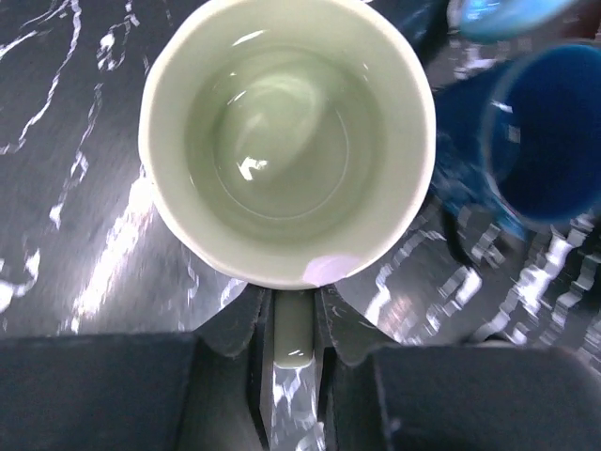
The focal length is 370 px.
Is the distance from the camera to pixel (524, 249) greater than the distance to pixel (290, 181)? -> yes
Please report the distance between the lens and pixel (40, 152). Answer in inches. -> 8.3
what depth is pixel (42, 43) at
Answer in inches. -> 7.9
What's the depth of pixel (149, 438) in this frame? Answer in inches. -> 1.2
